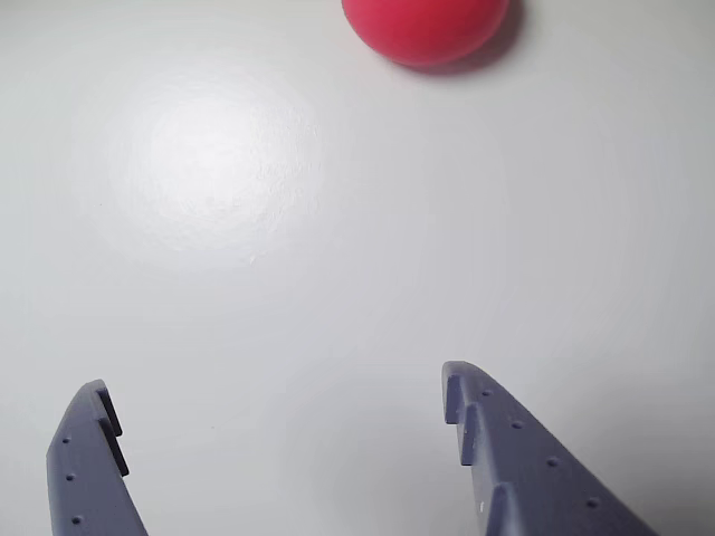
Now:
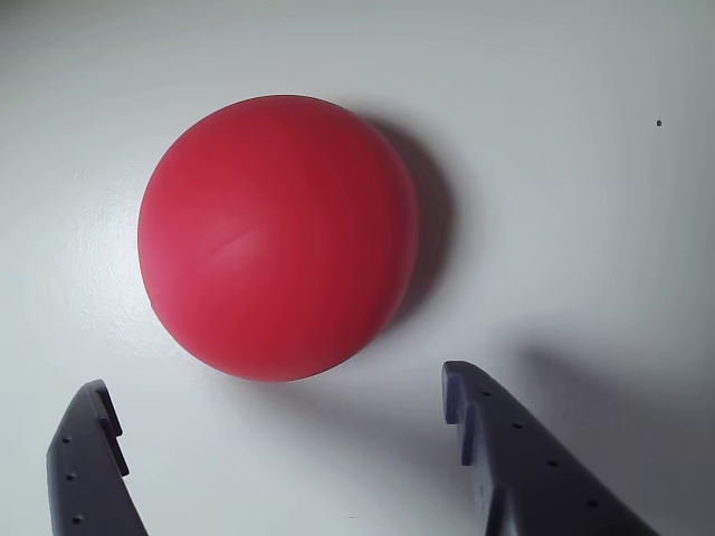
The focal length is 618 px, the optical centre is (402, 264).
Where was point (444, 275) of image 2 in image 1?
[520, 55]
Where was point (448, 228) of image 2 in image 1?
[525, 30]
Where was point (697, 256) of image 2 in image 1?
[677, 81]
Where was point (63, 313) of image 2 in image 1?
[249, 50]
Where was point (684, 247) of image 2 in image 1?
[668, 74]
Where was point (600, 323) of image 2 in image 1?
[614, 103]
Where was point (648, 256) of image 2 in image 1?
[645, 72]
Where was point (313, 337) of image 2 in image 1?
[463, 27]
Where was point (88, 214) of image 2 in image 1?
out of view
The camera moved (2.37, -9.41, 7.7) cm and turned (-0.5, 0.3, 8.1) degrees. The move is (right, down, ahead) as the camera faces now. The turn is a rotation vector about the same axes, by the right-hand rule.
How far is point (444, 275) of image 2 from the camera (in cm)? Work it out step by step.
Match in image 1: (520, 55)
Lens distortion: too large to triangulate
Estimated depth ≈ 15.2 cm
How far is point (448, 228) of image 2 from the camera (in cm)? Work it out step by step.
Match in image 1: (525, 30)
Lens distortion: too large to triangulate
Estimated depth ≈ 15.1 cm
